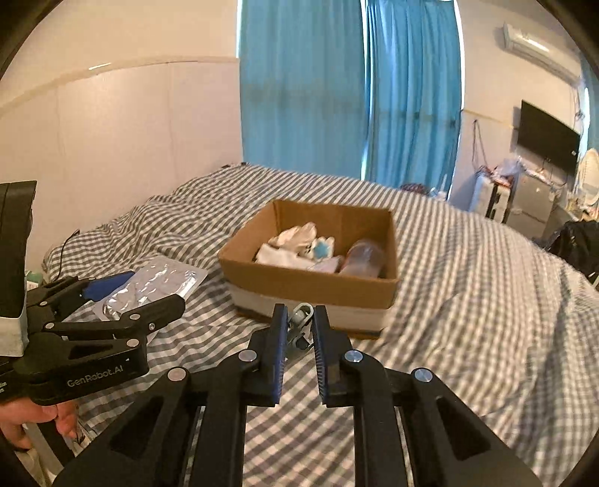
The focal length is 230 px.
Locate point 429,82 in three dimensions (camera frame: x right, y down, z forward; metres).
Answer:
(1.221, -1.580, 1.457)

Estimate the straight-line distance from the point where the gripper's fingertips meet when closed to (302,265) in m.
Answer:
0.226

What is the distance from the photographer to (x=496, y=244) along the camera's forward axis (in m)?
0.385

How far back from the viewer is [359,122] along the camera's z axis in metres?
1.868

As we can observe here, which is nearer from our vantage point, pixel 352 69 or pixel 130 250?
pixel 130 250

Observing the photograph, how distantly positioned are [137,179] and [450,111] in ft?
7.763

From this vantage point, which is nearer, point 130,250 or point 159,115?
point 130,250

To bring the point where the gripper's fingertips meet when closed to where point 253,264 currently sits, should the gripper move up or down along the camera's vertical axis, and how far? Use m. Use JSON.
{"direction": "up", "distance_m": 0.022}

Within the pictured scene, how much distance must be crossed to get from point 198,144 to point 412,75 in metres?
2.074

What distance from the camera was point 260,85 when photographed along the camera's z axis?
2.959 ft

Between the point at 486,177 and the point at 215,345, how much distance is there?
1987 millimetres

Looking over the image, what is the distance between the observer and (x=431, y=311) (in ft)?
0.960

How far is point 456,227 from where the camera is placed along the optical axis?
18.29 inches

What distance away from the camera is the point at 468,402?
170 millimetres

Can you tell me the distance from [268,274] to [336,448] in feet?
0.680

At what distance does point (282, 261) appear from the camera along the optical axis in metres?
0.349

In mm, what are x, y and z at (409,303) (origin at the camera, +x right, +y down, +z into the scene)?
(172, 81, 326)

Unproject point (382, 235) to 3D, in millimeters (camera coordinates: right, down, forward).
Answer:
(145, -28, 383)

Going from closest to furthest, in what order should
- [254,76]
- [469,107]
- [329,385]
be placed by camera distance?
[329,385]
[254,76]
[469,107]

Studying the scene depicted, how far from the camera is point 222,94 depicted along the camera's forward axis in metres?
0.713

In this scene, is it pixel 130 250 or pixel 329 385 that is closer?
pixel 329 385

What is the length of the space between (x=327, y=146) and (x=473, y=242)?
1.387 metres

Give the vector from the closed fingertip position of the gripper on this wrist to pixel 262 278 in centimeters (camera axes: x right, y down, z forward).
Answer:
(-4.3, -0.6, 13.5)

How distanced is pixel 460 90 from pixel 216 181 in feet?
7.224

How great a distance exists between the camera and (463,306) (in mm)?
282

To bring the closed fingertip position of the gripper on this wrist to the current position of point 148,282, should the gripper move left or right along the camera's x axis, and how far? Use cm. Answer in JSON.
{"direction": "left", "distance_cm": 13.0}

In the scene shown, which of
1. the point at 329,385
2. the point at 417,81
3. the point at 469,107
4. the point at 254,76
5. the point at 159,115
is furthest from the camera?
the point at 417,81
